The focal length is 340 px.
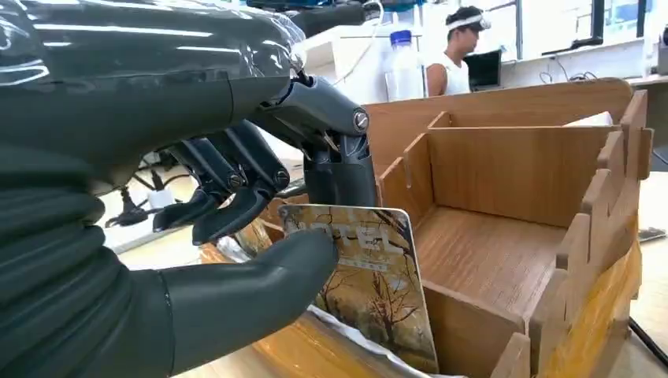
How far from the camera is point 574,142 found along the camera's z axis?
0.150 meters

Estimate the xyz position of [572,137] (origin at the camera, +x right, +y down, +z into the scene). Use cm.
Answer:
(10.4, -2.4, 15.0)

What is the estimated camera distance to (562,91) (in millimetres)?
169

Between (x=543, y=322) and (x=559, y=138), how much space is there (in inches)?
3.84

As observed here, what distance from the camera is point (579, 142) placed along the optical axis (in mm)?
148

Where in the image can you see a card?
(379, 292)

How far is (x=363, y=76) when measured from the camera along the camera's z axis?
50.3cm

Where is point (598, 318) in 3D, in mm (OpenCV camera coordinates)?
(101, 50, 130)

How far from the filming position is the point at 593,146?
0.476 feet

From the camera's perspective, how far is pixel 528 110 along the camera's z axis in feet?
0.602

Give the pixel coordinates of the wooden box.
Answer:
[504, 181]

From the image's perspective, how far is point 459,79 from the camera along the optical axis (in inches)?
71.35

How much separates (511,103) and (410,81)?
315 millimetres

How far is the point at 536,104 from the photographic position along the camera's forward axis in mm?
180
